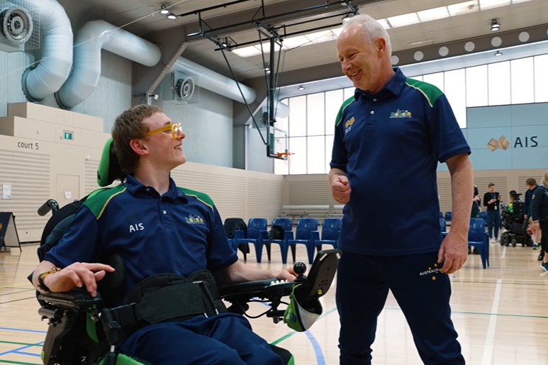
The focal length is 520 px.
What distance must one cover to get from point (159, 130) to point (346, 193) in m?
0.76

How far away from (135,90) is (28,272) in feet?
32.0

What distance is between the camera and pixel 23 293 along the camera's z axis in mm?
5828

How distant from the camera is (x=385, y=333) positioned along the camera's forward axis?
3.91m

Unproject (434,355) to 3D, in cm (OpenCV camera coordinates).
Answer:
(57, 61, 183)

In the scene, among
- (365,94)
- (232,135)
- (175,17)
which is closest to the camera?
(365,94)

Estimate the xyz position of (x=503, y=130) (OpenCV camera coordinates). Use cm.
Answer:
(943, -215, 2119)

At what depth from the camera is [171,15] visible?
13.8 m

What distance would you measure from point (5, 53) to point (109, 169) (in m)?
11.8

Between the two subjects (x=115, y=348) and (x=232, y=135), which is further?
(x=232, y=135)

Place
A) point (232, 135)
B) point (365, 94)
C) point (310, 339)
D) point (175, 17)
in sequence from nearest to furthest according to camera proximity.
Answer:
point (365, 94), point (310, 339), point (175, 17), point (232, 135)

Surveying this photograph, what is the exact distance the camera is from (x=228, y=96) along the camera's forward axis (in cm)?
1994

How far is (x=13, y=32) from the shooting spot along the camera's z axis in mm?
10000

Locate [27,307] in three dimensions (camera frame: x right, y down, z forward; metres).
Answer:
(-2.39, 1.21, 4.99)

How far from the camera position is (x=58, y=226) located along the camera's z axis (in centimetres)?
194

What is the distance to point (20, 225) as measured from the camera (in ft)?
38.3

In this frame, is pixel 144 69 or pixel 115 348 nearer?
pixel 115 348

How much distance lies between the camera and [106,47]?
45.5ft

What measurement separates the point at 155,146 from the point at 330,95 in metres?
22.0

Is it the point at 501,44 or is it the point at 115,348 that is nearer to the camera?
the point at 115,348

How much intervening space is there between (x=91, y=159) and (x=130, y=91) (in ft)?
11.5

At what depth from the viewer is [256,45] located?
17.7 meters

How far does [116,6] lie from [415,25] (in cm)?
954
